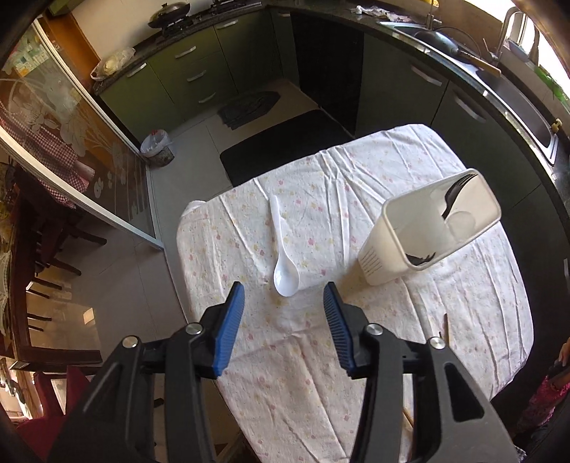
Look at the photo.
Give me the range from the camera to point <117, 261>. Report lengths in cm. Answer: ~122 centimeters
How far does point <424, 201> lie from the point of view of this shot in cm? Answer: ~18 centimeters
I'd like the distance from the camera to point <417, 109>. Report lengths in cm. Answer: ~60 centimeters
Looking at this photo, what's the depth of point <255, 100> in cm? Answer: ~151 centimeters
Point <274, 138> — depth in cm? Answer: ~133 centimeters
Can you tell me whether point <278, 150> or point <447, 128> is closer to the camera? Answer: point <447, 128>
